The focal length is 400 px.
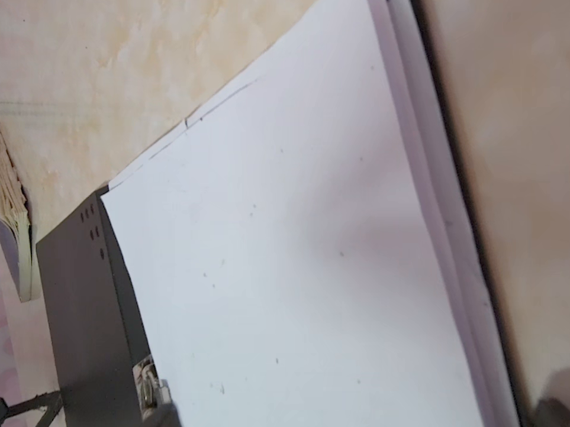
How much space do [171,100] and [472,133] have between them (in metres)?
0.159

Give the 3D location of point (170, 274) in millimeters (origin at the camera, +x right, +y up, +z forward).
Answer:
(-57, -30, 226)

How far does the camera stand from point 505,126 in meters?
0.086

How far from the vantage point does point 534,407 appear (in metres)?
0.089

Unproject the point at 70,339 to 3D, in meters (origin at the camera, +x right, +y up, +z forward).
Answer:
(-0.187, -0.105, 0.405)

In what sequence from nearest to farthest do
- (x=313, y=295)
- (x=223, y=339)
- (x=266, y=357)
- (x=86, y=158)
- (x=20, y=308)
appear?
(x=313, y=295), (x=266, y=357), (x=223, y=339), (x=86, y=158), (x=20, y=308)

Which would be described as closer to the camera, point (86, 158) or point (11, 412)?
point (86, 158)

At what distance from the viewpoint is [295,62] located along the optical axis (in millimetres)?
134

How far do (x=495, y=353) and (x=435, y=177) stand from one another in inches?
1.78

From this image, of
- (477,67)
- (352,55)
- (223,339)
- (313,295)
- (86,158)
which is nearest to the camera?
(477,67)

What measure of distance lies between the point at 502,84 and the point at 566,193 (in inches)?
1.10

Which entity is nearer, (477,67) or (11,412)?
(477,67)

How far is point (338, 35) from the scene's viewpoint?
117 millimetres

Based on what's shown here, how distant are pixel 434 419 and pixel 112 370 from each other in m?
0.275

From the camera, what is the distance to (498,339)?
9.3 cm

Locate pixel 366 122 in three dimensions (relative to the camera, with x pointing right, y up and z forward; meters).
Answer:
(0.024, 0.025, 0.113)

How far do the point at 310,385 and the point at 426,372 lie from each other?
52 mm

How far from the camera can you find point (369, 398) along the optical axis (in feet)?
0.413

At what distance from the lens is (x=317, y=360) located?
143 millimetres

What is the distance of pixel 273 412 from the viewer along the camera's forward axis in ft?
0.552

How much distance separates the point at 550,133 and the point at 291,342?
0.111m

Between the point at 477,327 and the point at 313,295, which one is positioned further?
the point at 313,295

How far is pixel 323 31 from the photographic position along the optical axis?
122mm
